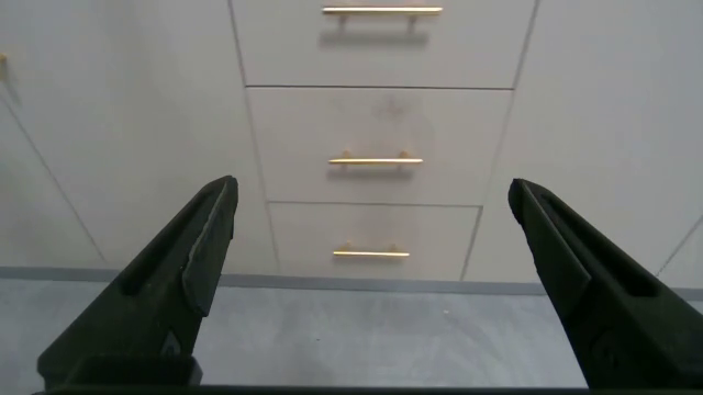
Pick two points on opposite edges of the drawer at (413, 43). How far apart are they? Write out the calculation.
Real span ≈ 40.2 cm
Opposite edges: (240, 43), (522, 43)
Span in the image = 522 - 240 = 282 px
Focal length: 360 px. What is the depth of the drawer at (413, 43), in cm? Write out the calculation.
Distance from the camera = focal length · real span / span in the image = 360 · 40.2 / 282 = 51.3 cm
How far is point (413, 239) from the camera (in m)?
0.759
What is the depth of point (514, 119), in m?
0.580
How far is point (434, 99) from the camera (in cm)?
56.0
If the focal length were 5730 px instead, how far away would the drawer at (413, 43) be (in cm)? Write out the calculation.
Distance from the camera = focal length · real span / span in the image = 5730 · 40.2 / 282 = 816.8 cm
